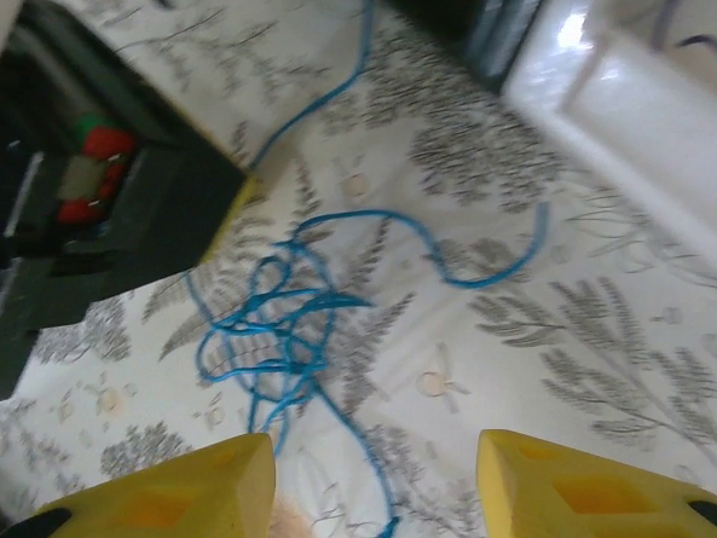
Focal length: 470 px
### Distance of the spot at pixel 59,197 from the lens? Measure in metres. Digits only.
0.082

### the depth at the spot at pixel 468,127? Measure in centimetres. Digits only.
15.5

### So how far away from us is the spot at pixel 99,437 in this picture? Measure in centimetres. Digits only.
20.7

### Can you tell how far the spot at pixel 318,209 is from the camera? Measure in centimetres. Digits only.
17.3

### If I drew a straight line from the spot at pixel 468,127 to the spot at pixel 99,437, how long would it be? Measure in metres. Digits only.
0.199

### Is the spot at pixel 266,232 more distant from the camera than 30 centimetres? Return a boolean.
False

